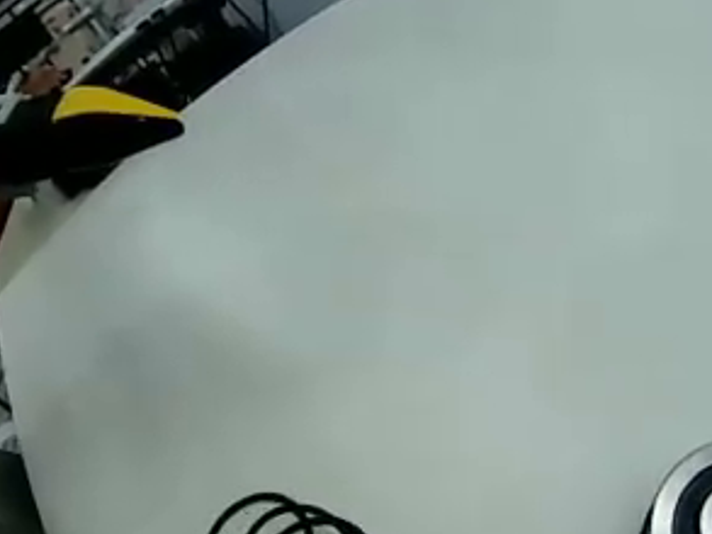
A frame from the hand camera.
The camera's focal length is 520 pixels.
(1) By what amount is the spot at pixel (409, 158) deeper than the spot at pixel (577, 479)? Roughly is fine.
Solution: about 0.14 m
(2) What depth does the camera see the spot at pixel (397, 399) at? Roughly is fine.
Solution: about 0.16 m
(3) what depth is the spot at pixel (302, 214) at
Roughly is fine.
Solution: about 0.26 m
(4) Is it the case that the spot at pixel (217, 418) lies farther from the camera than the spot at pixel (343, 520)?
Solution: yes
